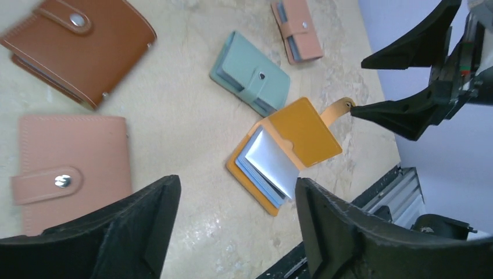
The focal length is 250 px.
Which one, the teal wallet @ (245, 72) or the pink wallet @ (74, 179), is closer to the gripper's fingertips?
The pink wallet
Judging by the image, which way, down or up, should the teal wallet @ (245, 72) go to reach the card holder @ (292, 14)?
Up
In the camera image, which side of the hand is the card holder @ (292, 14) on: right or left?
Right
